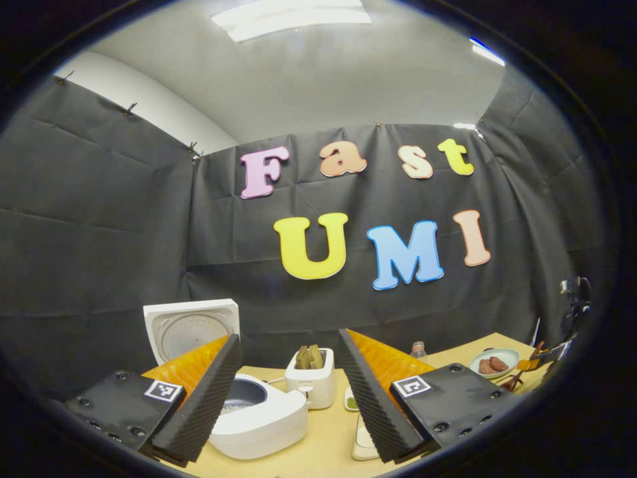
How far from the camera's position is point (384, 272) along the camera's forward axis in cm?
93.2

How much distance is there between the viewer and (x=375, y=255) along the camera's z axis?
0.948 metres

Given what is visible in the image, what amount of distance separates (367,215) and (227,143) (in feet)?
8.804

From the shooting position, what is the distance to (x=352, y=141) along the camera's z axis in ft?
3.636

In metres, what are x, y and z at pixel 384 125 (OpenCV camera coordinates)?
(0.443, -0.798, 1.107)

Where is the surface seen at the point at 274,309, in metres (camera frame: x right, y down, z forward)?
(-0.199, 0.378, 0.926)

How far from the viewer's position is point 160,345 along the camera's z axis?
1.120 ft

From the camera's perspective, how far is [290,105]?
7.006ft

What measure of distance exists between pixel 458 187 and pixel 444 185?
0.318ft

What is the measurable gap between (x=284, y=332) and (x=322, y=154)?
1.065 m

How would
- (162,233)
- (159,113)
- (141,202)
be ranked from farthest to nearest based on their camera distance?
(159,113)
(162,233)
(141,202)

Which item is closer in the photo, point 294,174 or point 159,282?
point 159,282

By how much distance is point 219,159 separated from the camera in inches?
47.49

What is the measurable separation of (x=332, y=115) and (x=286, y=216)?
83.38 inches

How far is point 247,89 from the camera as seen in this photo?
1786 mm

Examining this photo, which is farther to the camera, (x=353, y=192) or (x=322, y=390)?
(x=353, y=192)

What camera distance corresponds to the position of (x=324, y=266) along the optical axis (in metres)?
0.952
